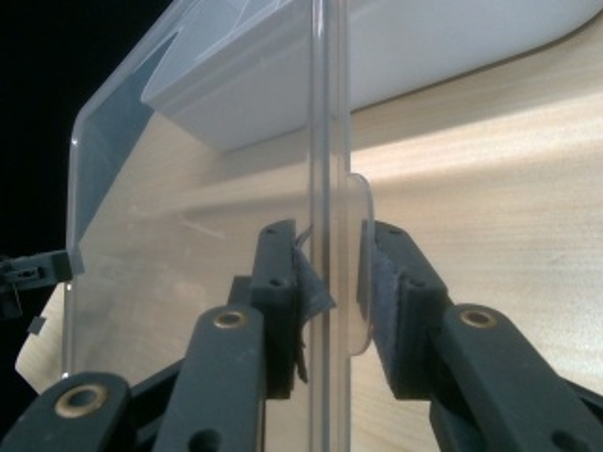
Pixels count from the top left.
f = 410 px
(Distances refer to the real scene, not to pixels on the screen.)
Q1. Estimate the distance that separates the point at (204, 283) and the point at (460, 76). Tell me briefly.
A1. Somewhere around 0.166 meters.

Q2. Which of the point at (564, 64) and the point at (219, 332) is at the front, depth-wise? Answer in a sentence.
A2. The point at (219, 332) is closest.

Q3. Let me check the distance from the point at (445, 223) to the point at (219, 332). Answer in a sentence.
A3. They're about 0.132 meters apart.

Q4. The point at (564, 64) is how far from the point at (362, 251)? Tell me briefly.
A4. 0.149 meters or so.

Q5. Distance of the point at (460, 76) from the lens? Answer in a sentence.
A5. It's 0.211 meters away.

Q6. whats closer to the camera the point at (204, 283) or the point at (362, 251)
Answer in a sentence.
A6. The point at (362, 251) is closer to the camera.

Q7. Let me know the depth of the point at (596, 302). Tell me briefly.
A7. 0.126 meters or so.

